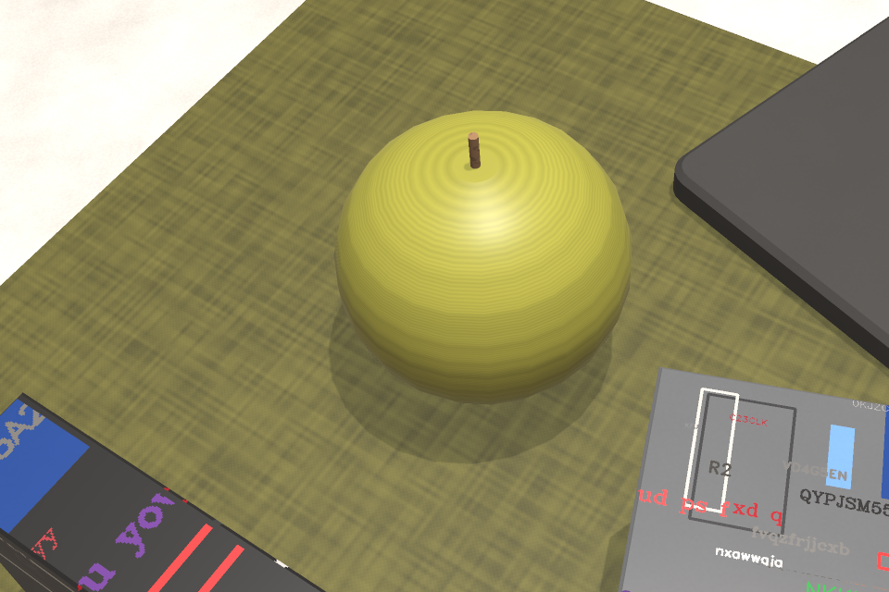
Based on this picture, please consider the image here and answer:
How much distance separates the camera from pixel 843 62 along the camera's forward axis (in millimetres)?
397

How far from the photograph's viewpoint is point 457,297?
0.294m

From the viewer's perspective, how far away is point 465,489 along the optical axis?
1.084 feet

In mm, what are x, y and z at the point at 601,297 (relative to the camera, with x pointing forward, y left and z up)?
(306, -39, 0)

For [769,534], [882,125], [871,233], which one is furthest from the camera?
[882,125]

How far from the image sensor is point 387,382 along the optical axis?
352mm

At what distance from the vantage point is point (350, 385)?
1.157 ft

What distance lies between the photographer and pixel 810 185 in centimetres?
36.8

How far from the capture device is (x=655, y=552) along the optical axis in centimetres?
24.0

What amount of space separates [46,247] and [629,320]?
0.184 metres

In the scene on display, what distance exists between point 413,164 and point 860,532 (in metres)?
0.135

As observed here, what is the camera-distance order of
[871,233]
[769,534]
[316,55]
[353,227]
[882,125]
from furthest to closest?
[316,55] > [882,125] > [871,233] > [353,227] > [769,534]

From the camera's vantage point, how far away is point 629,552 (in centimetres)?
24.1

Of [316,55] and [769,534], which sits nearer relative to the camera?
[769,534]

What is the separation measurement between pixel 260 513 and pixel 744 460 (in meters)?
0.138

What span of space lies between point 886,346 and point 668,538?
0.411 ft

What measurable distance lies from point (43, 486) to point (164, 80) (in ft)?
0.702

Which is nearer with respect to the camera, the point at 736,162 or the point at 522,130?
the point at 522,130

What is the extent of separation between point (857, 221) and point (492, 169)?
0.123 m

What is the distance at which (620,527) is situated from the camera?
321 millimetres

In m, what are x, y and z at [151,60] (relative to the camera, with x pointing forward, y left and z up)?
(0.444, 0.105, 0.084)

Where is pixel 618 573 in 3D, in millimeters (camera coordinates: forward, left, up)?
(313, -44, -70)

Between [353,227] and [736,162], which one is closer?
[353,227]
